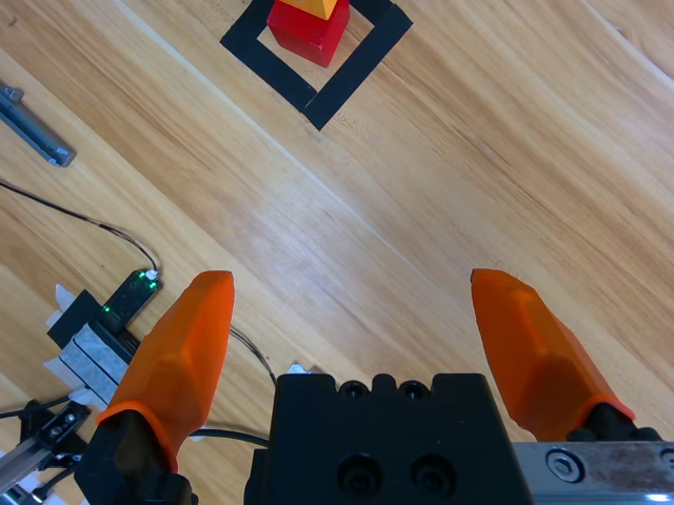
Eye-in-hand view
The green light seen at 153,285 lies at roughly 33.2 centimetres from the camera.
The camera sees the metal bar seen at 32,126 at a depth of 31.8 centimetres.
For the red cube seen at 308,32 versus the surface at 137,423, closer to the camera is the surface at 137,423.
